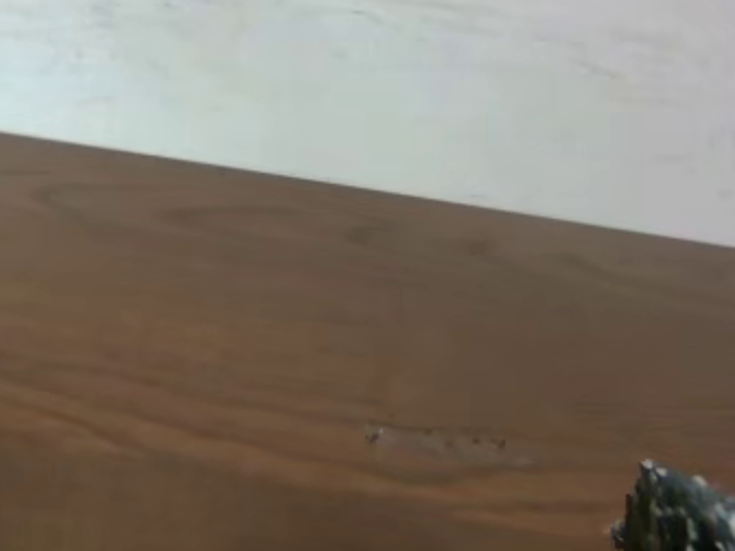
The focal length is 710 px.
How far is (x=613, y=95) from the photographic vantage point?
0.573 m

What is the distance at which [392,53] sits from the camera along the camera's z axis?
557 millimetres

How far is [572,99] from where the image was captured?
22.62 inches

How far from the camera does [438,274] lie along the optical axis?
0.508 metres

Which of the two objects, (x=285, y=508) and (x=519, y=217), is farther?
(x=519, y=217)

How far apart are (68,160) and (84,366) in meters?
0.271

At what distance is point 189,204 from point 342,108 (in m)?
0.147

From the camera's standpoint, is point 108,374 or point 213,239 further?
point 213,239

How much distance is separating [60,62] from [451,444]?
43.9 centimetres

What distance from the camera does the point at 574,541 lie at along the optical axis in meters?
0.325

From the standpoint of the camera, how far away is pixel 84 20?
0.542m

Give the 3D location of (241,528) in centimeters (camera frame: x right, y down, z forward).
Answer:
(-5.3, 10.6, 29.1)

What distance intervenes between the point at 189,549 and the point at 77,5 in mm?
446

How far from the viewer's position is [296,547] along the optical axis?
289mm

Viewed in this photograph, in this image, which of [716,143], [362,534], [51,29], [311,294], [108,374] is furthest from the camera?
[716,143]

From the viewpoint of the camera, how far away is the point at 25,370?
13.54 inches

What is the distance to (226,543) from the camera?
0.282m

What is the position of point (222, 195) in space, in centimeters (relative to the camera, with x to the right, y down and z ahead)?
(-11.6, -6.3, 55.5)

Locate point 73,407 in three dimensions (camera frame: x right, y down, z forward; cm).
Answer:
(-14.4, 6.5, 32.8)

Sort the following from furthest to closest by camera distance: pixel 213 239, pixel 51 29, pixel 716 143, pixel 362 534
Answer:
pixel 716 143 → pixel 51 29 → pixel 213 239 → pixel 362 534

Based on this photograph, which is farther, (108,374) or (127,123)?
(127,123)

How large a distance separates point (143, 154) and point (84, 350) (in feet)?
0.907

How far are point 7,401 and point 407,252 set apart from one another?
0.299 meters
